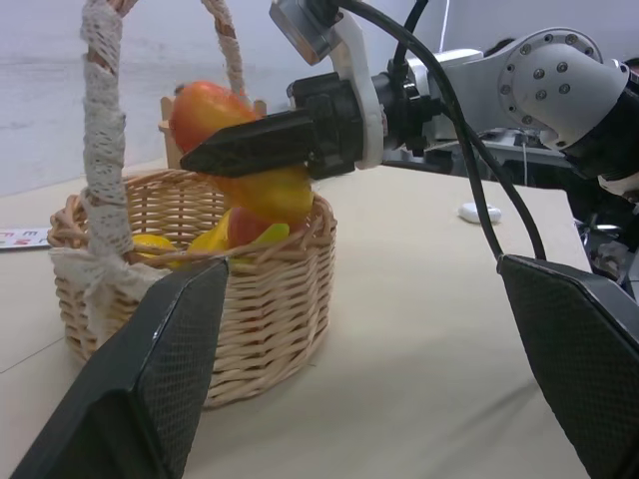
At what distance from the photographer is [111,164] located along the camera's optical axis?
179 millimetres

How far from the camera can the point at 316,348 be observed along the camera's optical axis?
0.960 ft

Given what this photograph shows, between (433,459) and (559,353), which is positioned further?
(433,459)

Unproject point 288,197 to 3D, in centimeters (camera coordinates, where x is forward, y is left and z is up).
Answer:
(23.6, 1.8, 2.8)

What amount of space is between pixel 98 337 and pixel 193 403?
0.155m

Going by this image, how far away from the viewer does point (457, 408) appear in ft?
0.832

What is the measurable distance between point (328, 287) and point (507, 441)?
14.7 centimetres

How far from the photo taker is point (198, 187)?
1.264 ft

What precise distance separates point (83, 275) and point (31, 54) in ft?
2.207

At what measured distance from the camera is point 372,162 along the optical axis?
23.1cm

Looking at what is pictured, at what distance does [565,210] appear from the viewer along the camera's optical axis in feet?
2.212

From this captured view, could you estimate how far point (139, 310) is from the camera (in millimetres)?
70

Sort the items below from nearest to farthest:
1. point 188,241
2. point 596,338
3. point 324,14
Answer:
point 596,338, point 324,14, point 188,241

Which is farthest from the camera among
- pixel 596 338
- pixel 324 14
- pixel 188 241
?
pixel 188 241

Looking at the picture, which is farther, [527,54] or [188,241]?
[188,241]

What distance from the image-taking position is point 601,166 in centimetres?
23.9

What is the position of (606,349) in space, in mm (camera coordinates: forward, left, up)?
(63, -48, -18)

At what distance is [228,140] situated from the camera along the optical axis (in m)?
0.207

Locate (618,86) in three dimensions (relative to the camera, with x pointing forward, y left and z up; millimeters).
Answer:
(214, -169, 89)

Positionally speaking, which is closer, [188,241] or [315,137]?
[315,137]

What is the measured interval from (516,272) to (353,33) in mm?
160

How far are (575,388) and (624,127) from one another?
220 millimetres

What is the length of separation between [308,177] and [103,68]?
11.9cm
